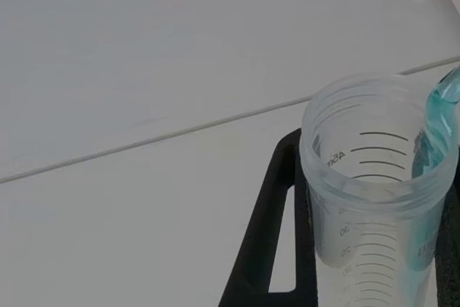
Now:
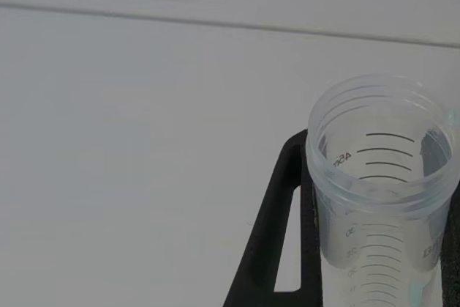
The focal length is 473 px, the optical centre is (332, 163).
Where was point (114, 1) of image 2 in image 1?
[90, 144]
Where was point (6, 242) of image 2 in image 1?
out of view
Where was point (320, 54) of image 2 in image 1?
[289, 125]
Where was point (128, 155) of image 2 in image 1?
[135, 283]
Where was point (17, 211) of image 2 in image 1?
out of view
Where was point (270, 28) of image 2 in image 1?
[236, 118]
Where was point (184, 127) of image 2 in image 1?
[180, 238]
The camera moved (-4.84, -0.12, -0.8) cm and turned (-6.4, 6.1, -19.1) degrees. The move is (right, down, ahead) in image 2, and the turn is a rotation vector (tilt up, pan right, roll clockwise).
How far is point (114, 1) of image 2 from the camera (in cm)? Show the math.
Same point in image 1: (90, 144)
Lens distortion: small
Corrected for the turn = (90, 144) rotated by (6.4, -6.1, 19.1) degrees = (48, -5)
Parallax in x = 48 − 114 = -66 px
Pixels from centre = 48 − 332 = -284 px
Depth = (focal length × move right − pixels from centre × move ahead) ÷ parallax = (473 × (-4.84) − (-284) × (-0.8)) ÷ (-66) = (-2289.32 − 227.2) ÷ (-66) = -2516.52 ÷ (-66) = 38.1 cm
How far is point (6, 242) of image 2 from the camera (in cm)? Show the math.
Same point in image 1: out of view, so can't triangulate
Depth by eye ≈ 31.9 cm
